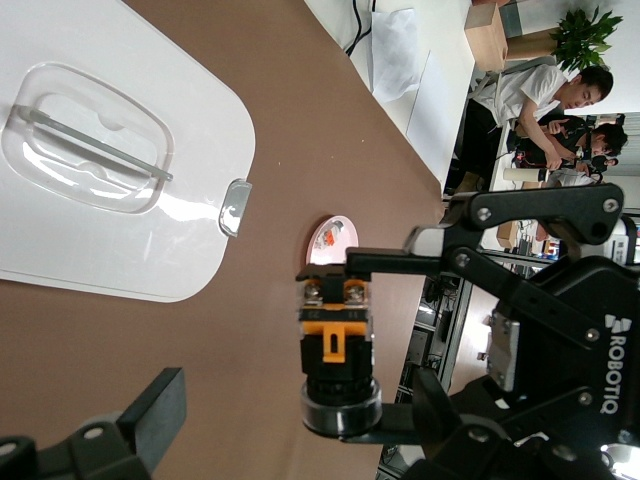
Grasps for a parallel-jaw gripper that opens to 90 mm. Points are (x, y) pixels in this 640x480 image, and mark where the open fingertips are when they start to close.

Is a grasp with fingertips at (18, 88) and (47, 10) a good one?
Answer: No

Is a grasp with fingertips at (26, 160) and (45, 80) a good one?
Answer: Yes

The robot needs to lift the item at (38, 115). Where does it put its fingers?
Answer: [[23, 134], [57, 110]]

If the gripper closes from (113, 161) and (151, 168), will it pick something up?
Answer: No

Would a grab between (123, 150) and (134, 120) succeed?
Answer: No

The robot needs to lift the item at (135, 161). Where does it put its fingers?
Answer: [[129, 180], [136, 149]]

